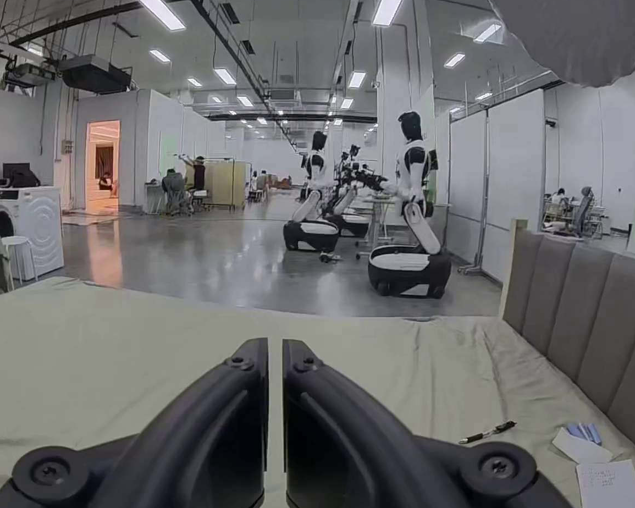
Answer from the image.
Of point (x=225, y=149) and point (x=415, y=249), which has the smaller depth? Point (x=415, y=249)
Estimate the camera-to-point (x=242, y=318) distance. 1.07 m
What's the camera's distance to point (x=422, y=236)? 2.65 m
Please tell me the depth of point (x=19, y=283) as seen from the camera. 1.85 m
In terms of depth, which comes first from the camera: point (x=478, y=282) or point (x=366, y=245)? Point (x=478, y=282)
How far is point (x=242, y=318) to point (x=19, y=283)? 2.39 m
